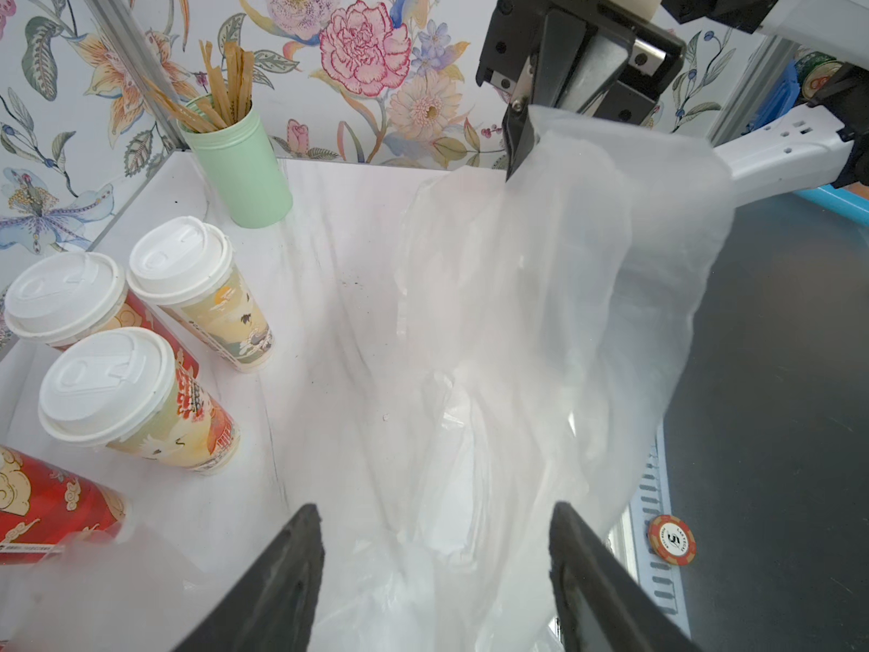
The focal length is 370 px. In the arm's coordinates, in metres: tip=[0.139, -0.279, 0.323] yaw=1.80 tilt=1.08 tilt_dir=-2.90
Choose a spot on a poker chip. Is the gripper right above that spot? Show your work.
Poker chip: pixel (671, 541)
Where the gripper would land: (445, 573)
Gap right in the image ≈ 0.222 m
Gap up in the image ≈ 0.024 m
Image right, in the arm's axes = (cos(yaw), sin(yaw)) = (cos(1.80), sin(1.80)) = (-0.227, 0.974)
Image up, in the arm's axes = (-sin(yaw), cos(yaw)) = (-0.974, -0.227)
Move = gap right × image right + gap up × image up = 0.222 × (-0.227, 0.974) + 0.024 × (-0.974, -0.227) = (-0.074, 0.211) m
Target = tip + move = (0.139, -0.279) + (-0.074, 0.211) = (0.065, -0.068) m
Distance to move = √((-0.074)² + 0.211²) = 0.224 m
Lined up (within 0.02 m)? 0.224 ≥ 0.02, so no
